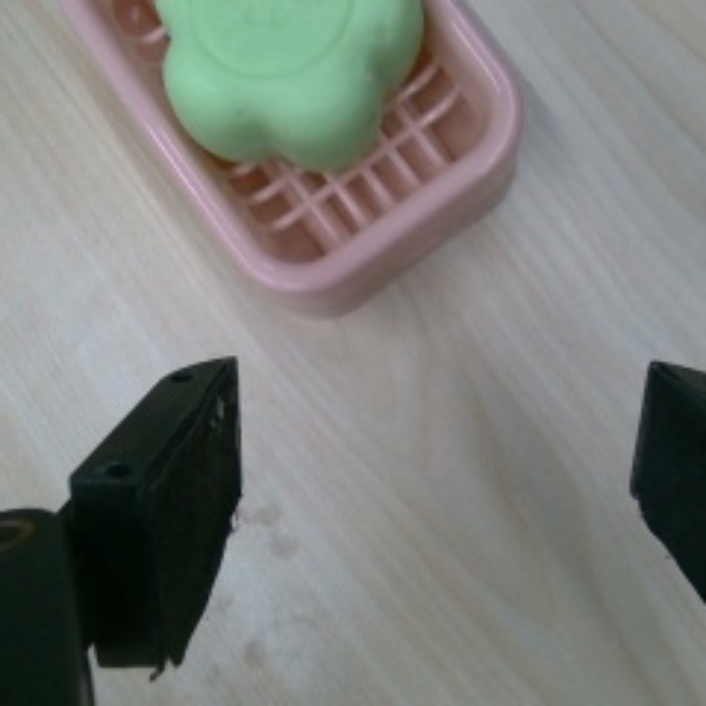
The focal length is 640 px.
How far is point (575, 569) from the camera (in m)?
0.178
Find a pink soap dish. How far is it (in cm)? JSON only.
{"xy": [322, 233], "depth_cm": 17.6}
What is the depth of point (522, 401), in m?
0.182
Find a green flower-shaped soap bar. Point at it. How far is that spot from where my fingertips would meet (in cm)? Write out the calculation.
Where the fingertips would meet: at (426, 389), depth ≈ 11.2 cm
Green flower-shaped soap bar: at (283, 66), depth ≈ 14.1 cm
Ahead = object depth - fingertip depth = 14.1 - 11.2 = 2.9 cm
Right of the fingertips ≈ -2.9 cm
Down from the fingertips ≈ -7.0 cm
Distance = √(ahead² + right² + down²) = √(2.9² + (-2.9)² + (-7.0)²) = 8.1 cm
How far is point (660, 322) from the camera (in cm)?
18.0
